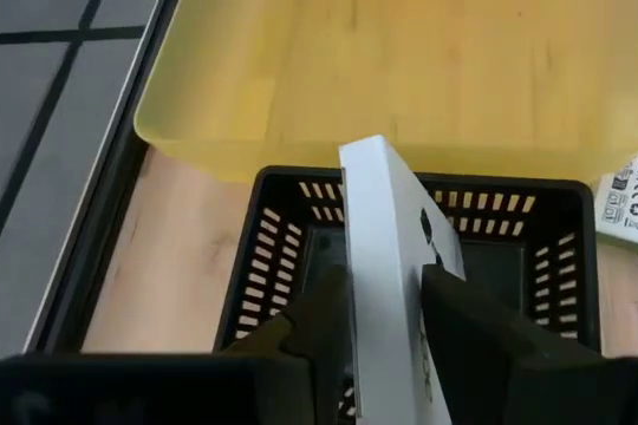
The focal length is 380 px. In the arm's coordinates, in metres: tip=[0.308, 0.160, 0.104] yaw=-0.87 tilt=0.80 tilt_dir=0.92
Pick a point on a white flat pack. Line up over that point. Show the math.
White flat pack: pixel (381, 226)
Going straight down, the gripper lands at: (389, 283)
Error right in the picture ≈ 0.001 m
Error up in the picture ≈ 0.011 m
Picture right, in the arm's axes = (cos(yaw), sin(yaw)) = (cos(-0.87), sin(-0.87)) = (0.645, -0.764)
Picture up, in the arm's axes = (-sin(yaw), cos(yaw)) = (0.764, 0.645)
Move = error right × picture right + error up × picture up = 0.001 × (0.645, -0.764) + 0.011 × (0.764, 0.645) = (0.009, 0.006) m
New position = tip + move = (0.308, 0.160) + (0.009, 0.006) = (0.317, 0.166) m
Length of the move = √(0.009² + 0.006²) = 0.011 m
Lined up before the move (within 0.02 m)? 0.011 < 0.02, so yes
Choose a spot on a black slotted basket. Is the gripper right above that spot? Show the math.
Black slotted basket: pixel (268, 254)
Going straight down, the gripper lands at: (389, 283)
Error right in the picture ≈ -0.074 m
Error up in the picture ≈ 0.038 m
Picture right, in the arm's axes = (cos(yaw), sin(yaw)) = (cos(-0.87), sin(-0.87)) = (0.645, -0.764)
Picture up, in the arm's axes = (-sin(yaw), cos(yaw)) = (0.764, 0.645)
Move = error right × picture right + error up × picture up = -0.074 × (0.645, -0.764) + 0.038 × (0.764, 0.645) = (-0.019, 0.081) m
New position = tip + move = (0.308, 0.160) + (-0.019, 0.081) = (0.289, 0.241) m
Length of the move = √((-0.019)² + 0.081²) = 0.083 m
Lined up (within 0.02 m)? 0.083 ≥ 0.02, so no
